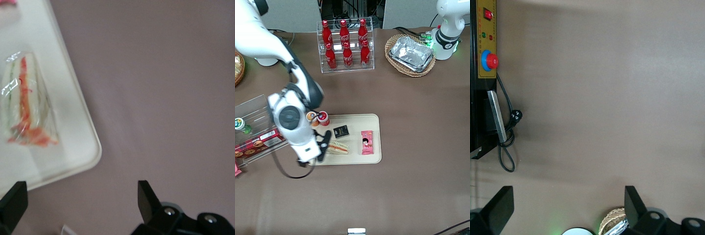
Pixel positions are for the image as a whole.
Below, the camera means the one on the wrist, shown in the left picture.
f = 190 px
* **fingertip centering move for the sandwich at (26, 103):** Left: 77 mm, up: 61 mm.
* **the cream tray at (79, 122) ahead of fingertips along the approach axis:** 172 mm.
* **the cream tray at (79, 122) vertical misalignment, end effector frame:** Up: 23 mm.
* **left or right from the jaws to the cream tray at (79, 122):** Left.
